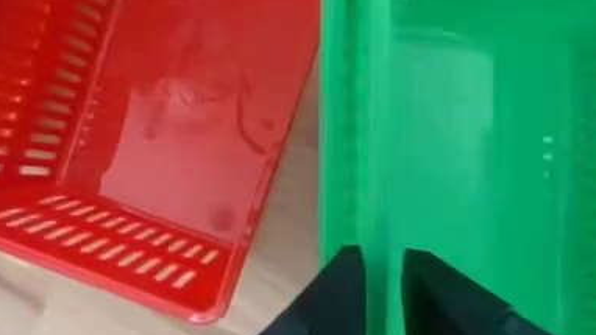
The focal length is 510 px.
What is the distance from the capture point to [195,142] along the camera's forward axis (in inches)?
9.60

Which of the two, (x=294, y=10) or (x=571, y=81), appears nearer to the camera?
(x=571, y=81)

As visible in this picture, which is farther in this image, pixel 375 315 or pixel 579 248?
pixel 579 248

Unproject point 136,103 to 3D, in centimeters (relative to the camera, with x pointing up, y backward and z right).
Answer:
(3.1, -24.9, -7.7)

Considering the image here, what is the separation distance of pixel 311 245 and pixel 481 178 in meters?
0.203

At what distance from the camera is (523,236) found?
0.613ft

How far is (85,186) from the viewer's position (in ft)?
0.816

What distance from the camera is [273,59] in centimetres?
24.4

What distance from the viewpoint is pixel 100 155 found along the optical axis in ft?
0.815

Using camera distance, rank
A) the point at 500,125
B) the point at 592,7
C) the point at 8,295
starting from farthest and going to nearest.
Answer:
1. the point at 8,295
2. the point at 500,125
3. the point at 592,7

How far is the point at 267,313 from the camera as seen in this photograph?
37.1cm

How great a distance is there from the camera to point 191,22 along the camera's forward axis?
0.818ft

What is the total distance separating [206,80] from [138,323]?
0.736ft

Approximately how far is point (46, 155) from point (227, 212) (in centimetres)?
8.5

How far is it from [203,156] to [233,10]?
7.2 cm

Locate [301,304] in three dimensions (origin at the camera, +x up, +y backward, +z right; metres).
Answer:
(-0.021, -0.076, 0.001)

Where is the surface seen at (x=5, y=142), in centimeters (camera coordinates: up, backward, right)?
(1.0, -21.2, -11.7)

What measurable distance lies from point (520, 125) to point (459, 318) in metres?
0.135

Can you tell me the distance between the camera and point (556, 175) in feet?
0.620

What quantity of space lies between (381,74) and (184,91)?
163mm

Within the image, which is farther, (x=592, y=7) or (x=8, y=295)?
(x=8, y=295)

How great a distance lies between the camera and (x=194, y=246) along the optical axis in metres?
0.221

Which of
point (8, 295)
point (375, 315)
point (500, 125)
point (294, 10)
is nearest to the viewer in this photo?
point (375, 315)
